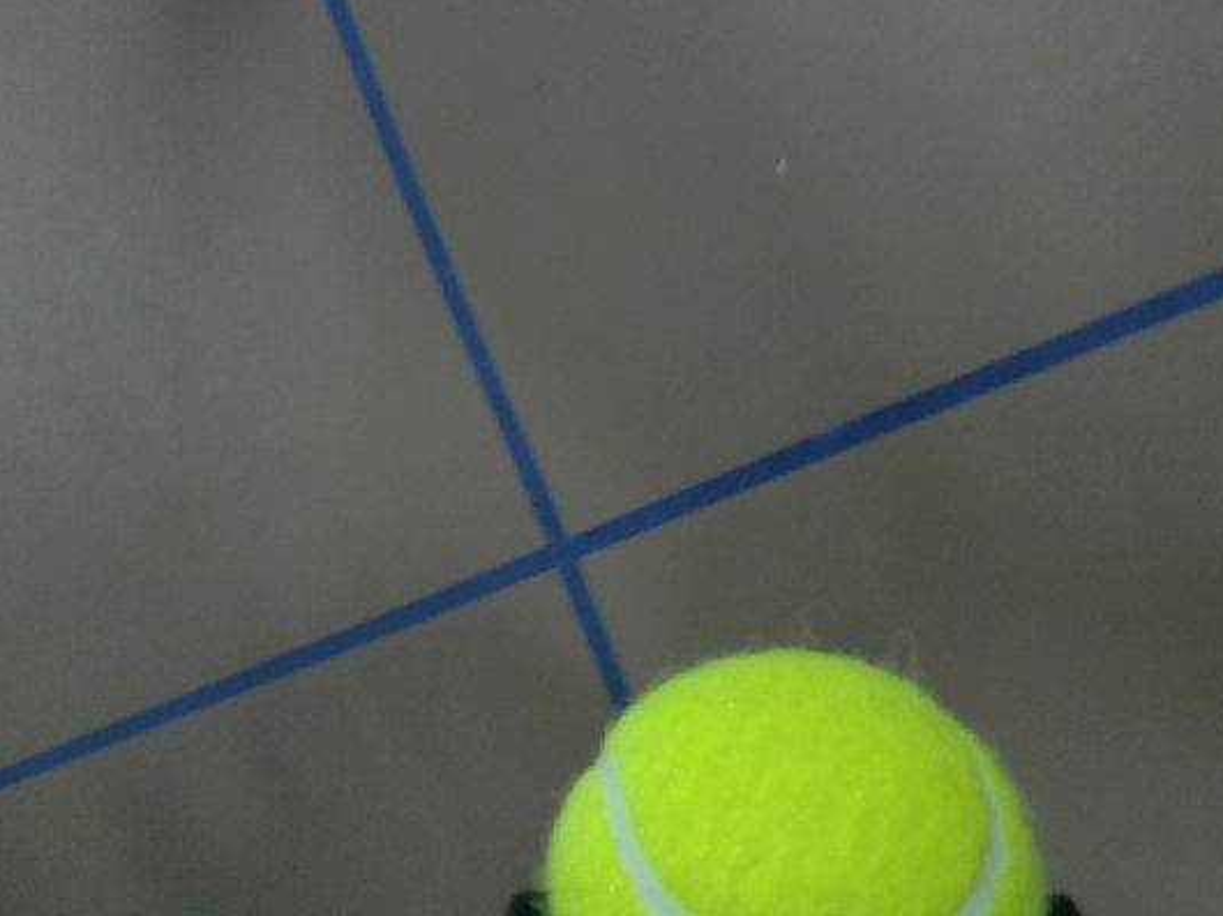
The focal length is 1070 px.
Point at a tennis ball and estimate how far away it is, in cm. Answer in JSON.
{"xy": [778, 783], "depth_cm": 12.3}
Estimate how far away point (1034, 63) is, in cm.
38.6
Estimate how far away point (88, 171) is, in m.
0.525
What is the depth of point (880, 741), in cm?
12.9
